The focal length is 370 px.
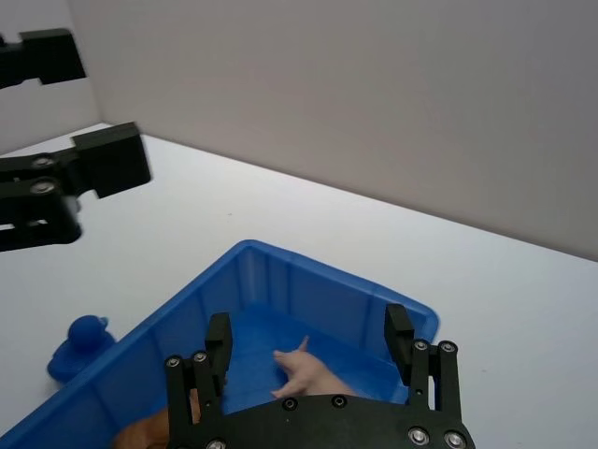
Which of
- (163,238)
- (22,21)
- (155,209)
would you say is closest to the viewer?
(163,238)

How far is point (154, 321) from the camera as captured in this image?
0.257 meters

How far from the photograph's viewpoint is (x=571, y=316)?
1.167 ft

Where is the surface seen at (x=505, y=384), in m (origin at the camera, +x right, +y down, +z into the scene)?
(0.170, 0.131, 0.298)

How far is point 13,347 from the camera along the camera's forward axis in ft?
1.087

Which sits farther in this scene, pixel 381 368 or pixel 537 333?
pixel 537 333

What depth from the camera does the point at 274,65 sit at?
1.684 feet

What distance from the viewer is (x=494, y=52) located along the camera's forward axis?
1.246 feet

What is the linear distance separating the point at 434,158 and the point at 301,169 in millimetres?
202

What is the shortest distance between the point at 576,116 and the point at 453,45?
145 mm

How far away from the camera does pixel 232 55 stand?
1.767ft

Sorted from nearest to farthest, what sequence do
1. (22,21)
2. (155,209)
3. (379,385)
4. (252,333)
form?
(379,385) → (252,333) → (155,209) → (22,21)

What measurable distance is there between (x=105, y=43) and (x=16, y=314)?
1.685 feet

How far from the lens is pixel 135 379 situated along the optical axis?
25.2 centimetres

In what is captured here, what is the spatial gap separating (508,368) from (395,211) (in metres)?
0.240

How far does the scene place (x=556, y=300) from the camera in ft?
1.221

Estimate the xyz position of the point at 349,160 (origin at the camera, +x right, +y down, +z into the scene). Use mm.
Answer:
(75, -92, 529)

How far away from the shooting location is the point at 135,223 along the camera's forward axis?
48.1 centimetres

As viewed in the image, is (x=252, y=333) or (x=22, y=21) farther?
(x=22, y=21)

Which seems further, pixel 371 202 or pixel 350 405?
pixel 371 202

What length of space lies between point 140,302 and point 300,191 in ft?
0.881

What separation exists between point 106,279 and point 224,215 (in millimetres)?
162

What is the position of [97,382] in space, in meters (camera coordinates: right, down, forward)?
(-0.124, 0.098, 0.226)
